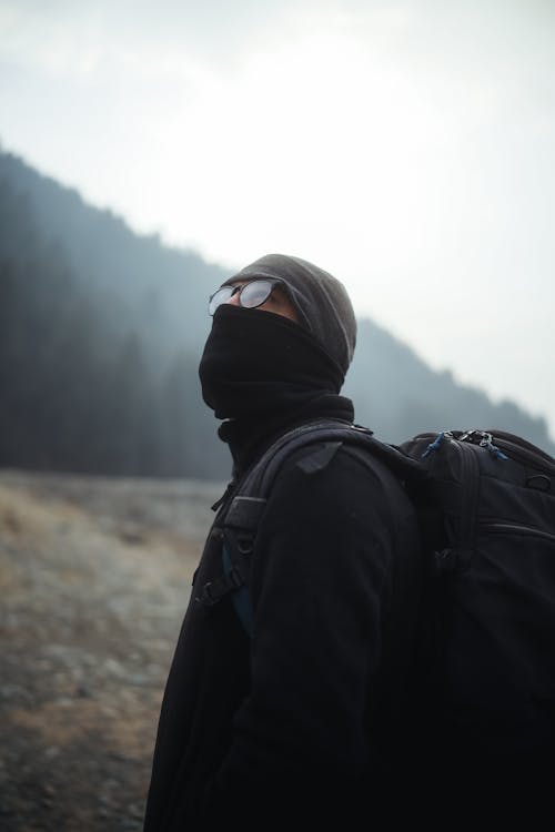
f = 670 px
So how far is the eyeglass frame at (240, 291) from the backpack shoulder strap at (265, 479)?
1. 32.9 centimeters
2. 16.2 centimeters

1. 32.9 centimeters

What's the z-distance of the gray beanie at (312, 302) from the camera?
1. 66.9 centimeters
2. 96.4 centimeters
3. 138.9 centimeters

2. 96.4 centimeters

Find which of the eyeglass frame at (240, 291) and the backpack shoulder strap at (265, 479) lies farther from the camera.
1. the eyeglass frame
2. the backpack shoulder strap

1. the eyeglass frame

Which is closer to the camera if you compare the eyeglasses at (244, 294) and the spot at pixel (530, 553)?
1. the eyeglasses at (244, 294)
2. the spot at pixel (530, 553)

2. the spot at pixel (530, 553)

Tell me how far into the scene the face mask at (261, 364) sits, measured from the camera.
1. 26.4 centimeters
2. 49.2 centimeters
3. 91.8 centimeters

3. 91.8 centimeters

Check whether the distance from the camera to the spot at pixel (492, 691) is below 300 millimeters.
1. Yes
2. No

2. No

